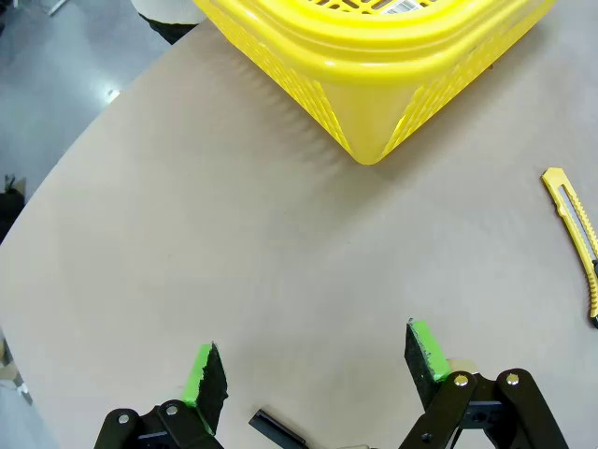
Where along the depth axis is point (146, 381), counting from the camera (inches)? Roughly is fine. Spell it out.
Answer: Ten inches.
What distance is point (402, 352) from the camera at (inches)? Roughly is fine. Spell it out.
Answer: Nine inches.
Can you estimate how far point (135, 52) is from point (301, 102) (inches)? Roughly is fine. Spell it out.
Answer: Sixty-seven inches.
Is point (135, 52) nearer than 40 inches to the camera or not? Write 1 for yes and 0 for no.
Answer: 0
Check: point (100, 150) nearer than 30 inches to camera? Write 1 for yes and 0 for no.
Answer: 1
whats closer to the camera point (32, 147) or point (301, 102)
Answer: Point (301, 102).
